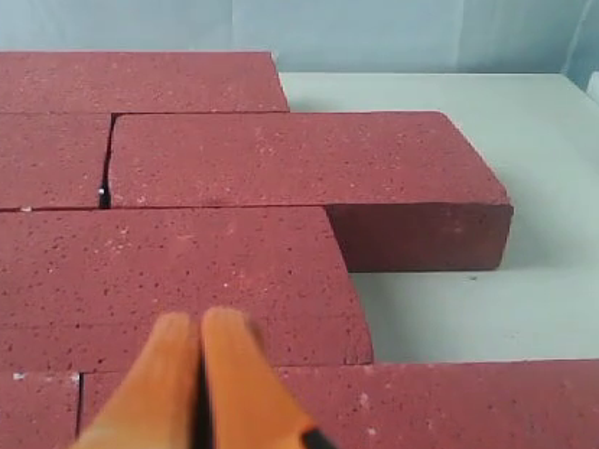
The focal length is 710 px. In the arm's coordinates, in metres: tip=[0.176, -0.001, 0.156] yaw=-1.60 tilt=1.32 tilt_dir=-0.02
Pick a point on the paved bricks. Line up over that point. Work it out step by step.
Paved bricks: at (95, 270)
Where the gripper would land: below the picture
Gap right in the picture ~ -0.053 m
Gap up in the picture ~ 0.180 m
Picture right, in the arm's axes = (cos(yaw), sin(yaw)) = (cos(-1.60), sin(-1.60)) = (-0.029, -1.000)
Picture up, in the arm's axes = (-sin(yaw), cos(yaw)) = (1.000, -0.029)
Move = gap right * picture right + gap up * picture up = -0.053 * (-0.029, -1.000) + 0.180 * (1.000, -0.029) = (0.182, 0.048) m
Target = tip + move = (0.176, -0.001) + (0.182, 0.048) = (0.358, 0.047) m
Length of the move = sqrt(0.182**2 + 0.048**2) = 0.188 m
Lined up before moving (within 0.02 m)? 0.188 >= 0.02, so no
